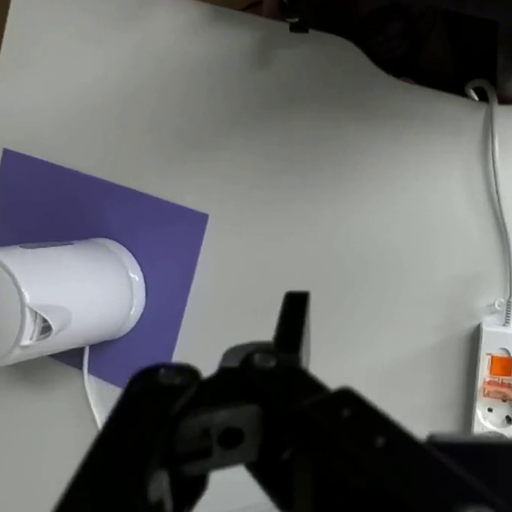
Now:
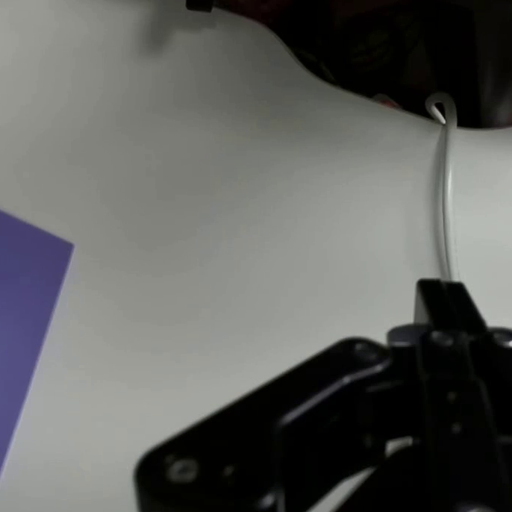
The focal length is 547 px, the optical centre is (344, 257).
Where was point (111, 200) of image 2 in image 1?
[236, 179]
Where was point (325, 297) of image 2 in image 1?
[406, 236]
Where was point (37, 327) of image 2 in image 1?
[184, 279]
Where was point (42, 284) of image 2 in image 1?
[186, 247]
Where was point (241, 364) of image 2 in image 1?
[346, 291]
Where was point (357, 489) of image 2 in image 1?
on the gripper
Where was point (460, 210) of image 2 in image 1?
[503, 164]
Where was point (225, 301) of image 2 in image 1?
[331, 246]
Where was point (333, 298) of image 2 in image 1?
[413, 236]
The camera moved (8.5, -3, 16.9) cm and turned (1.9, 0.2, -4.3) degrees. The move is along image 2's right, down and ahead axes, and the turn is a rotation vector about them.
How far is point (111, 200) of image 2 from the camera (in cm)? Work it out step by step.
In image 1: (236, 179)
Lens distortion: small
With the camera's turn undone = (236, 179) rotated by (-1.9, -0.2, 4.3) degrees = (240, 189)
Shift in x = 240 - 111 = 129 px
Pixels from centre = 240 - 344 = -104 px
Depth = (focal length × move right - pixels from centre × move ahead) / shift = (547 × 8.5 - (-104) × 16.9) / 129 = (4649.5 - (-1757.6)) / 129 = 6407.1 / 129 = 49.7 cm
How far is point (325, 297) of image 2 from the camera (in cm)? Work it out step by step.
In image 1: (406, 236)
Lens distortion: small
With the camera's turn undone = (406, 236) rotated by (-1.9, -0.2, 4.3) degrees = (405, 259)
Shift in x = 405 - 325 = 80 px
Pixels from centre = 405 - 344 = 61 px
Depth = (focal length × move right - pixels from centre × move ahead) / shift = (547 × 8.5 - 61 × 16.9) / 80 = (4649.5 - 1030.9) / 80 = 3618.6 / 80 = 45.2 cm
